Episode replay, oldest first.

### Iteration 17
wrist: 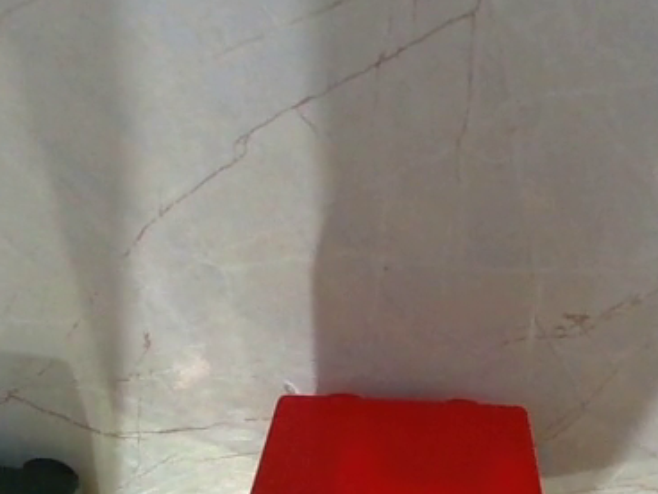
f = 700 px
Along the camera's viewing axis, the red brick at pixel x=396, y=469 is 0.079 metres out.
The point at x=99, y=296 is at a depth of 0.093 metres.
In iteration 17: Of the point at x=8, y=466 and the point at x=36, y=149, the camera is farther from the point at x=8, y=466.

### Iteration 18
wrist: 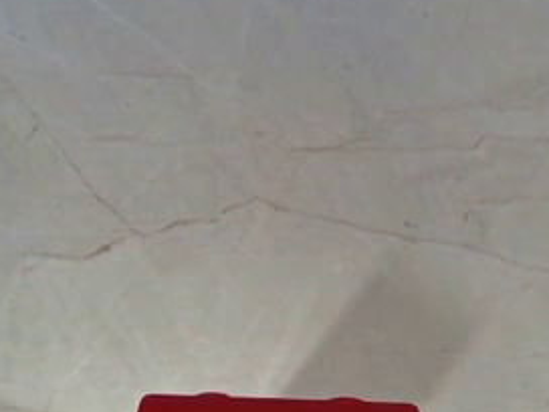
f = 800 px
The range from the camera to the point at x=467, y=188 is 0.213 metres.

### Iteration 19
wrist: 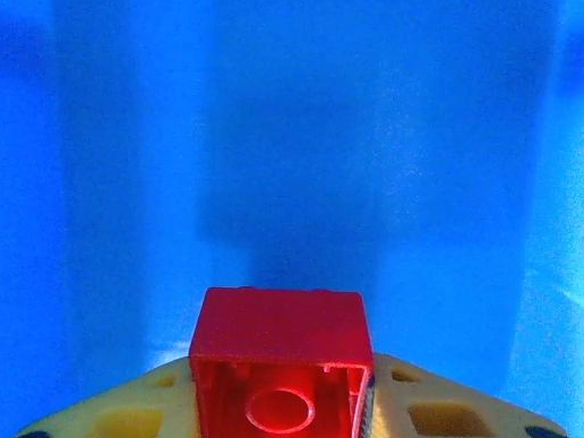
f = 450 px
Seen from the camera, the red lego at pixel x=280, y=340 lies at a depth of 0.078 metres.
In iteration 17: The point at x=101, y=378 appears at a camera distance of 0.099 metres.
